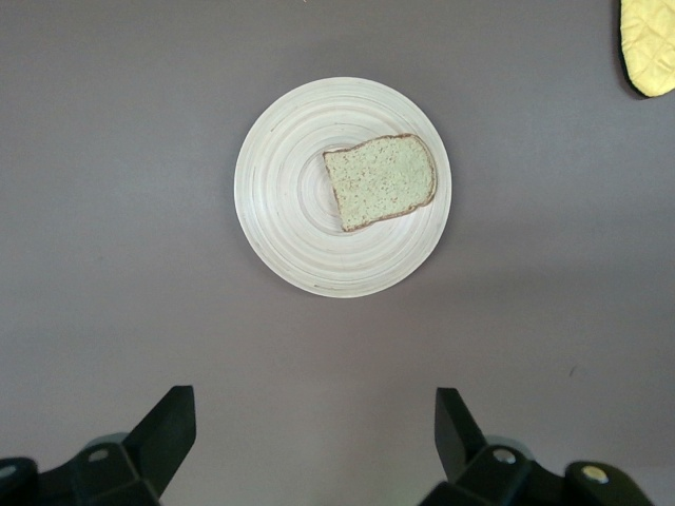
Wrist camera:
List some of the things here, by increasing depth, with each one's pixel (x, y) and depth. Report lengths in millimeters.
- bread slice: [388, 176]; 563 mm
- round white plate: [286, 210]; 597 mm

